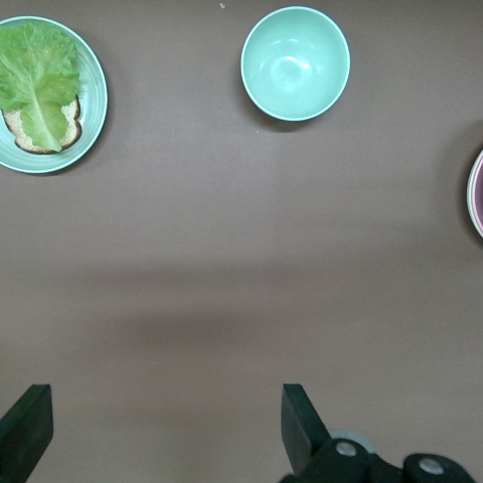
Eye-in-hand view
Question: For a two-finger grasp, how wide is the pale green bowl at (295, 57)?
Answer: Something like 0.133 meters.

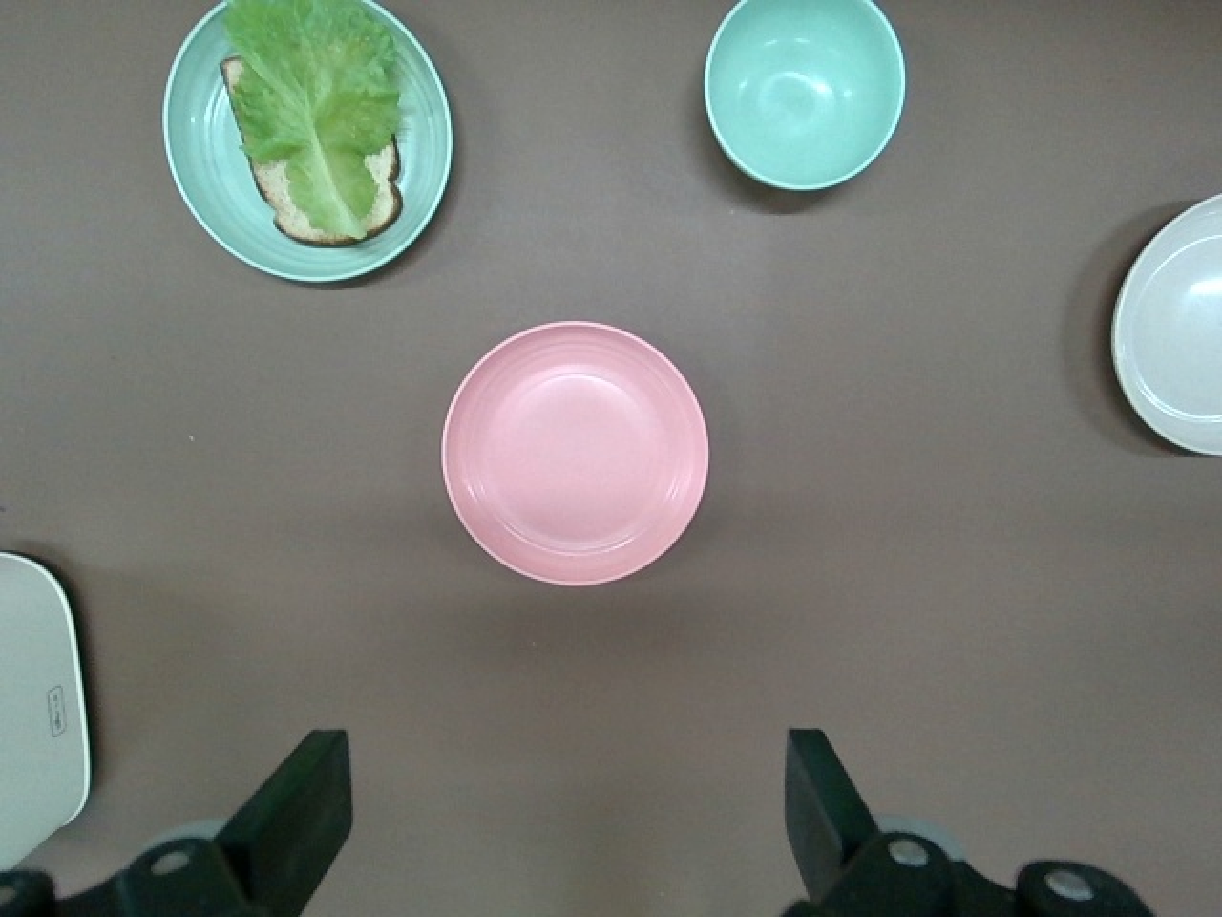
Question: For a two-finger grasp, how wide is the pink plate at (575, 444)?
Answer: Something like 0.197 meters.

